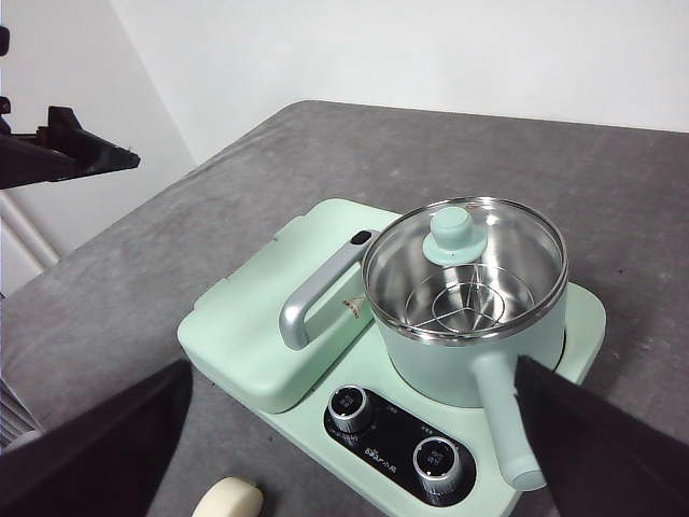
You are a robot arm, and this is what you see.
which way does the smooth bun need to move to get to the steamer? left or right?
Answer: right
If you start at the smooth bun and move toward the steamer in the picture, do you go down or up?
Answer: up
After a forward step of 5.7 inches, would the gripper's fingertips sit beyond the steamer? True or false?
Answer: false
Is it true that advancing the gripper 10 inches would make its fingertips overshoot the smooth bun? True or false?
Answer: true
